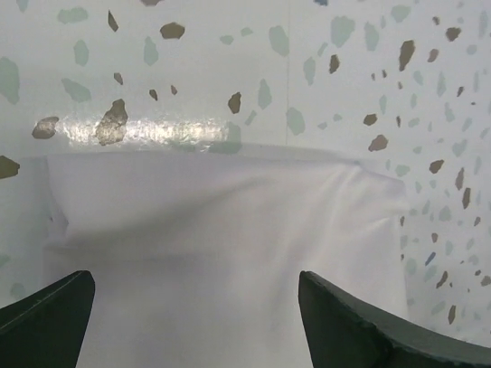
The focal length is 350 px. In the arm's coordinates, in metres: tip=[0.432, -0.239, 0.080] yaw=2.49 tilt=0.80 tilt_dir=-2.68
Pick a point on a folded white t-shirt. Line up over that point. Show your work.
Folded white t-shirt: pixel (217, 262)
Going straight down, the gripper lands at: (153, 248)
Error right in the image ≈ 0.041 m
Error up in the image ≈ -0.013 m
Image right, in the arm's axes = (cos(yaw), sin(yaw)) = (cos(2.49), sin(2.49)) = (-0.795, 0.606)
Image up, in the arm's axes = (-sin(yaw), cos(yaw)) = (-0.606, -0.795)
Move = error right × image right + error up × image up = 0.041 × (-0.795, 0.606) + (-0.013) × (-0.606, -0.795) = (-0.025, 0.035) m
New position = tip + move = (0.432, -0.239) + (-0.025, 0.035) = (0.407, -0.204) m
Length of the move = √((-0.025)² + 0.035²) = 0.043 m
Lined up to begin with (within 0.02 m)? 0.043 ≥ 0.02, so no
